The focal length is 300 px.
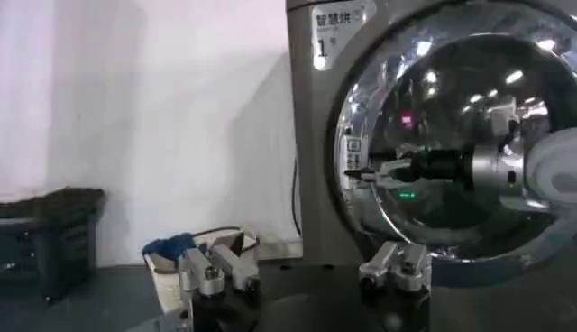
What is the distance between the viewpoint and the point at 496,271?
0.479 m

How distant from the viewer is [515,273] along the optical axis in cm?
47.6

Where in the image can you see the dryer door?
[470, 135]

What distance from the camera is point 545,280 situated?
0.474 meters

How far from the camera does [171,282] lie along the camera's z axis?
0.587 meters

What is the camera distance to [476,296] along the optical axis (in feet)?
1.592

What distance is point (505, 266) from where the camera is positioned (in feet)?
1.567

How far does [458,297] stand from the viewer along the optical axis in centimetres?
48.8
